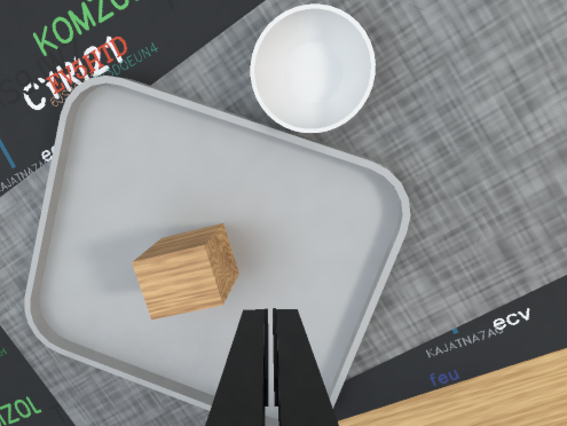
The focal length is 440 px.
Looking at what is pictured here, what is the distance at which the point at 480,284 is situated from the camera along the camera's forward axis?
0.37 meters

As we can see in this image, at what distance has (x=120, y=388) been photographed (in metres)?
0.43

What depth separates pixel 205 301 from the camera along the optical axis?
1.083ft

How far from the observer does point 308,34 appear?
330mm

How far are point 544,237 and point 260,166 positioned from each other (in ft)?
0.76

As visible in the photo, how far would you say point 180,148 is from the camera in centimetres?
36.6

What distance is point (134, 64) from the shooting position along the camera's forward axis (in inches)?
14.11

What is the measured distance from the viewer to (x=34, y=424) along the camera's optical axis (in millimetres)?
459

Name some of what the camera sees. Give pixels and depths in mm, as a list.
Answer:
- bowl [313,68]: 339 mm
- block [187,271]: 326 mm
- tray [190,178]: 372 mm

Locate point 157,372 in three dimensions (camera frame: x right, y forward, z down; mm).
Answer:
(-121, 422, 152)

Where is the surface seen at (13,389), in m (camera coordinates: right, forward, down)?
(-0.280, 0.451, 0.183)

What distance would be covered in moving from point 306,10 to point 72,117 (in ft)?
0.70

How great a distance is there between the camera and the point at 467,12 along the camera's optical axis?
0.32 m
